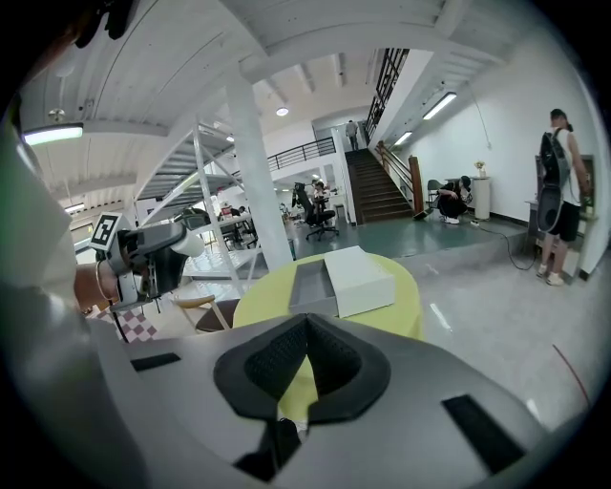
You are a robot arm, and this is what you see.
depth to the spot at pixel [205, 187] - 3 ft.
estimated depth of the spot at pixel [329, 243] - 8 ft.
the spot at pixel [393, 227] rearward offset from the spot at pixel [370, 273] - 7 ft.
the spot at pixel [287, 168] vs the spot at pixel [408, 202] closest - The spot at pixel [408, 202].
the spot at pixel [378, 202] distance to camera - 11 ft.
